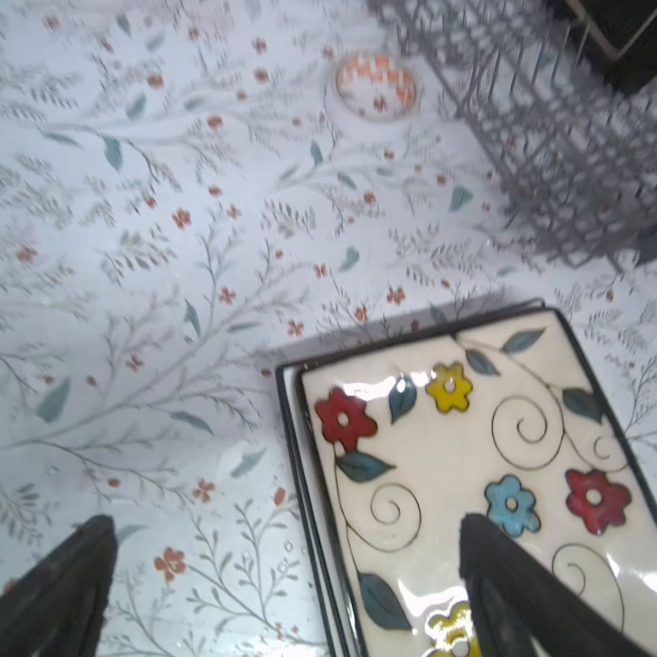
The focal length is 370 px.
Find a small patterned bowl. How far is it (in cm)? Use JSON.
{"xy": [379, 87], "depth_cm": 38.6}
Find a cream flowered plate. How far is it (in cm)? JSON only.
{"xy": [466, 420], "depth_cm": 25.9}
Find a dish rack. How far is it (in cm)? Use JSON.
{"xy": [612, 165], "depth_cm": 38.4}
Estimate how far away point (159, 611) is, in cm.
24.0
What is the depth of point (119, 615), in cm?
23.7
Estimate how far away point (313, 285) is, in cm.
31.9
